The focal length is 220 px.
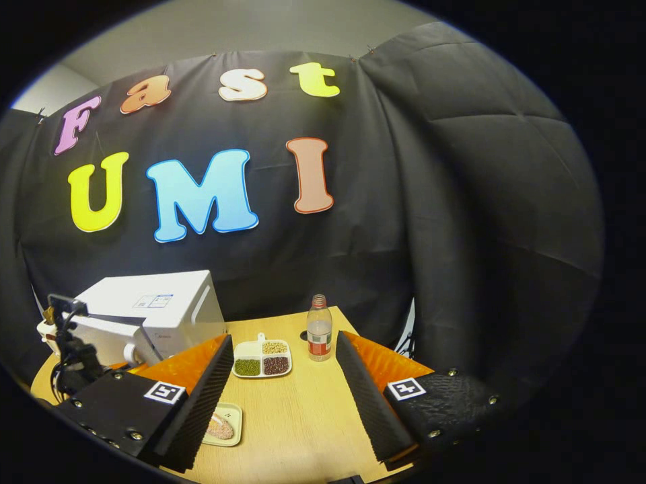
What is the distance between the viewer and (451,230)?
0.563 meters

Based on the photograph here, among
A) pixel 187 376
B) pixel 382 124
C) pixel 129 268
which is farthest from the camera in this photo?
pixel 382 124

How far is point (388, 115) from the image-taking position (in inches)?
24.79

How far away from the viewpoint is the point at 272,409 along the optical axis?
28.7 cm

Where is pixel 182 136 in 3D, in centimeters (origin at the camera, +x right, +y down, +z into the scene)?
(-43.3, -40.2, 51.1)

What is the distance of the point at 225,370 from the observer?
3.97 inches

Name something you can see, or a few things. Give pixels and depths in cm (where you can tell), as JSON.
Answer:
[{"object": "microwave oven", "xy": [153, 315], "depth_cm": 27.2}, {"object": "small pale plate", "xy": [222, 425]}, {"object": "round wooden table", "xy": [295, 416]}, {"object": "red label", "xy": [319, 347], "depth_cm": 41.3}]

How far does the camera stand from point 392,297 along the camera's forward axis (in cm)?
75.4

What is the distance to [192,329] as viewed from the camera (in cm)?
32.5

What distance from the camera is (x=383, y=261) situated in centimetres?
72.0

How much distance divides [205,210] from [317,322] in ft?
1.571

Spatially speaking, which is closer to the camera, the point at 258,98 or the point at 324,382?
the point at 324,382

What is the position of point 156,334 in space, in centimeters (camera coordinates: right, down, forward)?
(-26.8, 17.8, 24.5)

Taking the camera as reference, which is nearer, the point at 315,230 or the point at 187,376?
the point at 187,376

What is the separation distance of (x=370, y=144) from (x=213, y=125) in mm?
537

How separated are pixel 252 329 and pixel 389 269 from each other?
0.504 m

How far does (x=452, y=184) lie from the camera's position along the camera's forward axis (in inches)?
21.00

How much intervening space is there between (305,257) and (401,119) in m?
0.640
